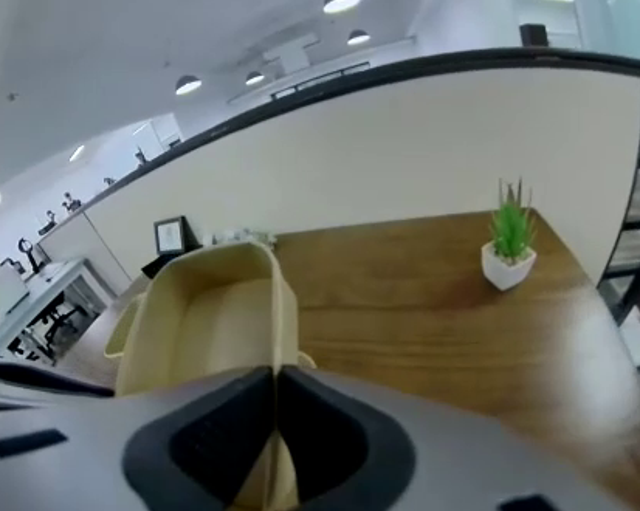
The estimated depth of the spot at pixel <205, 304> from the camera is 16.5 cm.
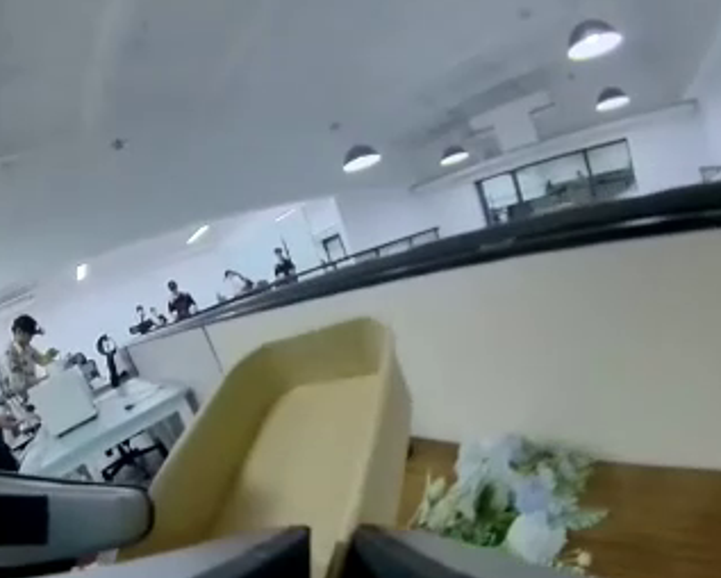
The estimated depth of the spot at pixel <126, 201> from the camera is 355.1 cm.
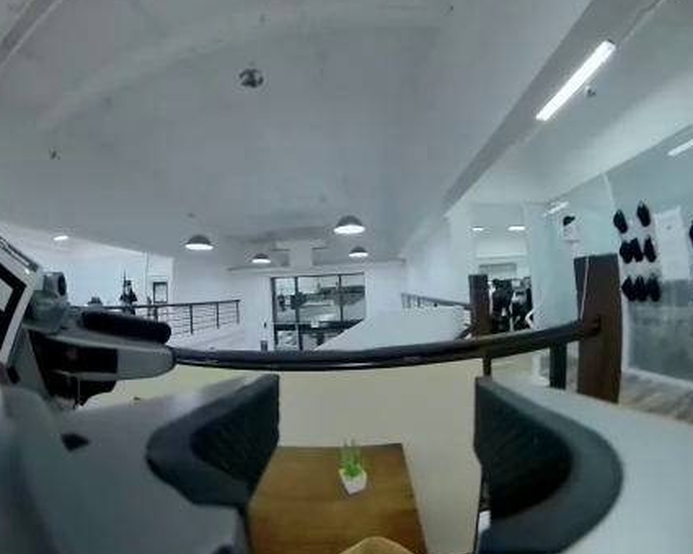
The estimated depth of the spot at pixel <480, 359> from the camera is 67.2 cm.
